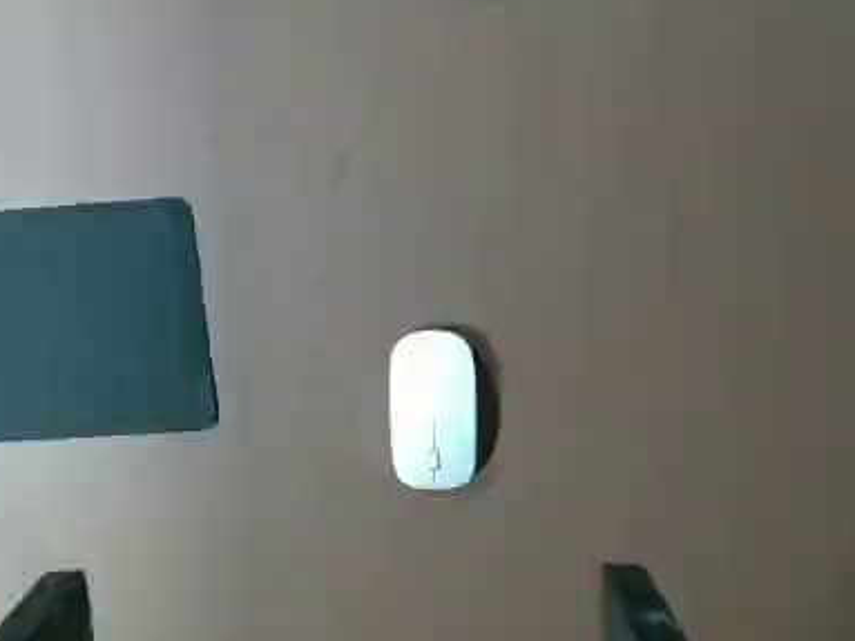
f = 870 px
How broad is the mouse? Measure in m. Answer in JSON. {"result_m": 0.058}
How long does the mouse measure from end to end? Measure in m. Answer in JSON. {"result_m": 0.112}
